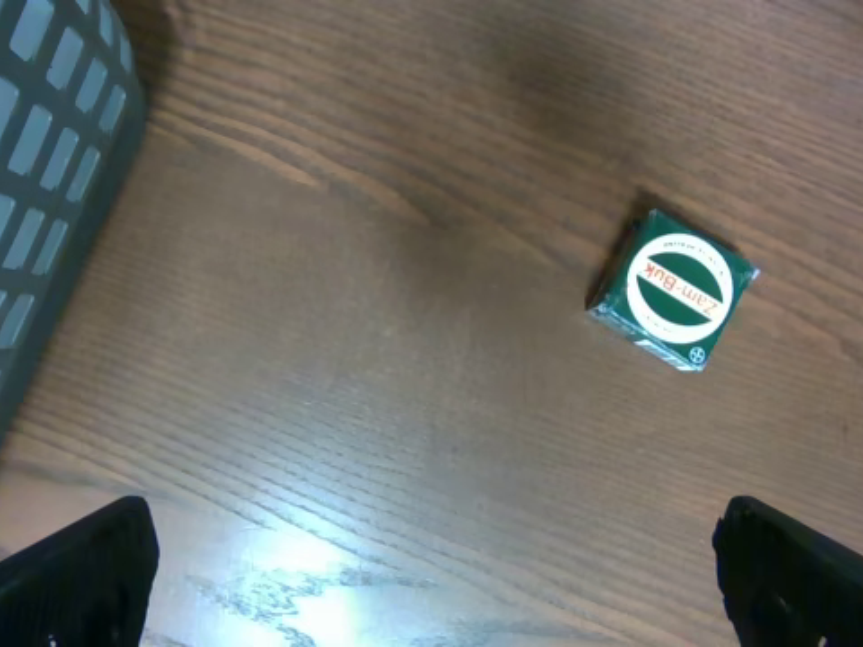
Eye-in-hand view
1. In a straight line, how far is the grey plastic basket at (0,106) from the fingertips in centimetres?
about 20.9 centimeters
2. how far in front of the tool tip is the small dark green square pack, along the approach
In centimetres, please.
about 20.8 centimeters
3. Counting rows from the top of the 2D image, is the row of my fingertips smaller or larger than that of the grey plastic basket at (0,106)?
larger
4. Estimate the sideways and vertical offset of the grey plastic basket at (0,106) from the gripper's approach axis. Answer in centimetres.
left 14.7 centimeters and up 5.2 centimeters
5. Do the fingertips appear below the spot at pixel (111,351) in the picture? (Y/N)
Y
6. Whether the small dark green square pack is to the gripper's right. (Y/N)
Y
